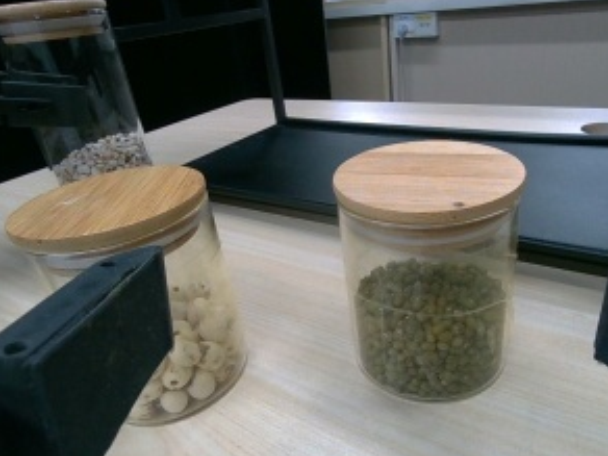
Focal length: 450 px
Operator: For the spot at pixel (x=523, y=96) and the spot at pixel (x=606, y=130), whose distance to the camera is larger? Answer in a sentence.
Robot: Of the spot at pixel (x=523, y=96) and the spot at pixel (x=606, y=130), the camera is farther from the spot at pixel (x=523, y=96).
Operator: the spot at pixel (x=80, y=373) vs the spot at pixel (x=546, y=13), which is further away
Answer in a sentence.
Robot: From the camera's viewpoint, the farther of the spot at pixel (x=80, y=373) and the spot at pixel (x=546, y=13) is the spot at pixel (x=546, y=13).
Operator: The spot at pixel (x=46, y=380) — depth? Answer in a sentence.
Robot: Measured from the camera, the spot at pixel (x=46, y=380) is 5.9 centimeters away.
Operator: how far away is the spot at pixel (x=65, y=338) from the camera in this shot
Tell me briefly.
Robot: The spot at pixel (x=65, y=338) sits 6.3 centimeters from the camera.
Operator: I'd like to know the distance between the spot at pixel (x=600, y=415) and the spot at pixel (x=523, y=96). Answer in a sentence.
Robot: Going straight from the spot at pixel (x=600, y=415) to the spot at pixel (x=523, y=96) covers 185.7 centimeters.
